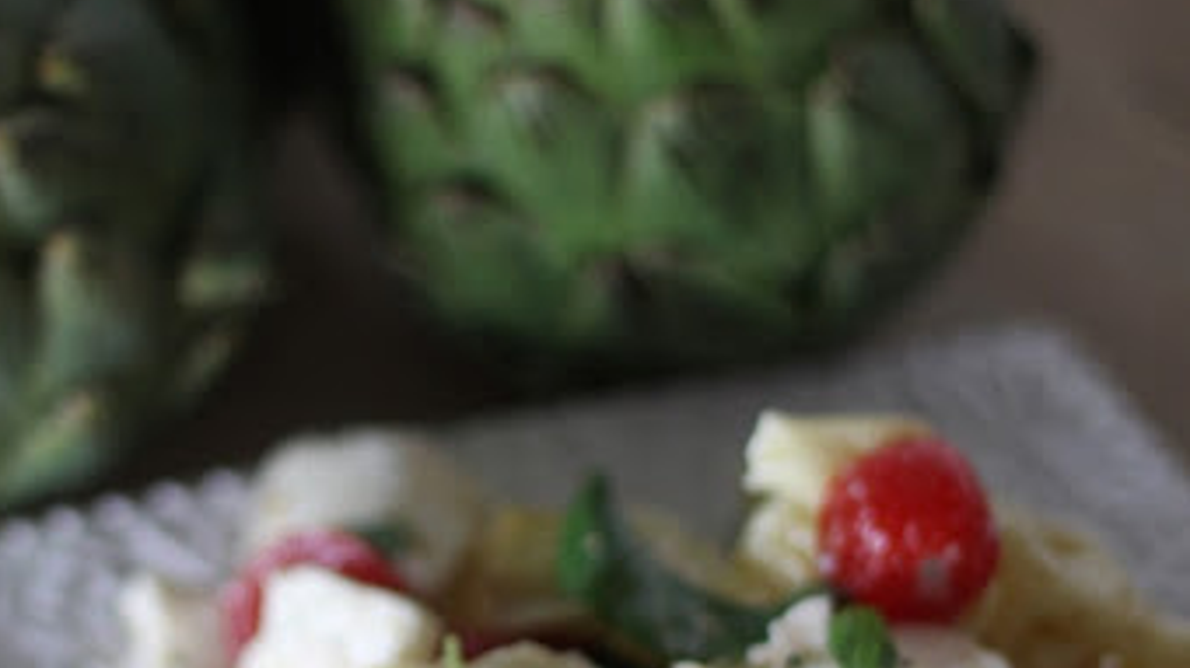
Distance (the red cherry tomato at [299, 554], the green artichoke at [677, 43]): 9.5 cm
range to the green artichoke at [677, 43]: 60.0 cm
